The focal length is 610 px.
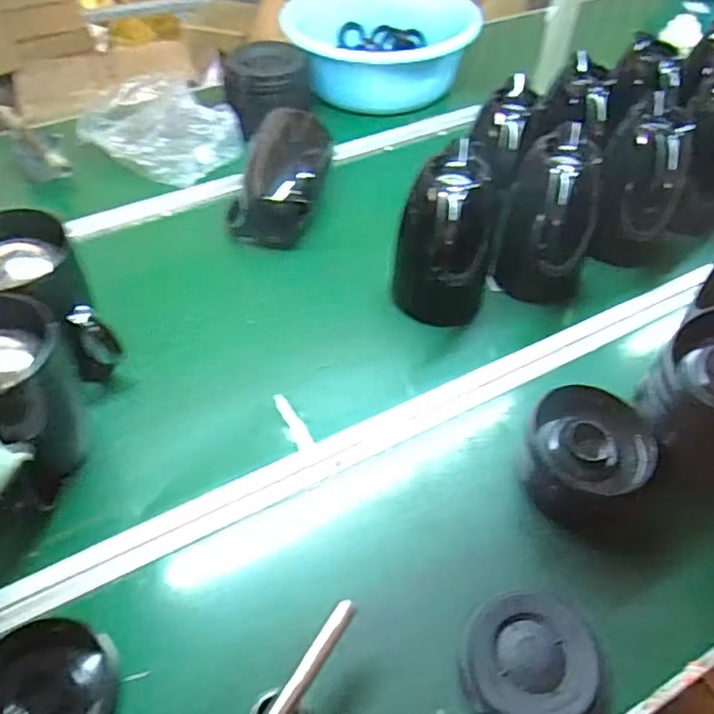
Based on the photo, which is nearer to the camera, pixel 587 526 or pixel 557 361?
pixel 587 526

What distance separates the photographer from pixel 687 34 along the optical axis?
138.1cm

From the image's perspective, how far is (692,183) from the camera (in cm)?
88.0

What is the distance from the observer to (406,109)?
49.69 inches

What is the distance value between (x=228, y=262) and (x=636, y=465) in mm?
654

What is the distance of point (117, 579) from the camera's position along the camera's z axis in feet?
1.946

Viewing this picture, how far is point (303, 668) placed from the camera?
49.1 centimetres

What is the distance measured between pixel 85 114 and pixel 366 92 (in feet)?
1.802

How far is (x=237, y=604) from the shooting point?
581mm

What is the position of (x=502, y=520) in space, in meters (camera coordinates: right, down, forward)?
(0.148, 0.166, 0.622)

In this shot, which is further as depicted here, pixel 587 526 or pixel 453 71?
pixel 453 71

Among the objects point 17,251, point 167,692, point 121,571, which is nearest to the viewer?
point 167,692

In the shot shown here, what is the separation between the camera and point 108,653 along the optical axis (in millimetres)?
542

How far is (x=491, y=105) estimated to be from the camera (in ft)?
2.766

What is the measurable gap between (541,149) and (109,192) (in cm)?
73.2

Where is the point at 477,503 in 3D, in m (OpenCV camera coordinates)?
(0.125, 0.152, 0.638)

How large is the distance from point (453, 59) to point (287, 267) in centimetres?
58.6

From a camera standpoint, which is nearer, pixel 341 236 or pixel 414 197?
pixel 414 197

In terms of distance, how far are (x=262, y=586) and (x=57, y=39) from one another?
1614mm

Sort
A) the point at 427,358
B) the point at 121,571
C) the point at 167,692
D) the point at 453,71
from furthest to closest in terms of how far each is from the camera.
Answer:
the point at 453,71, the point at 427,358, the point at 121,571, the point at 167,692

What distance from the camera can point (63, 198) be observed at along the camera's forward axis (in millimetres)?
1063

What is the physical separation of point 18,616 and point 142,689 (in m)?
0.141

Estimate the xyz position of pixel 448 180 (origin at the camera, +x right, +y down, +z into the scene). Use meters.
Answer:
(0.109, -0.209, 0.726)
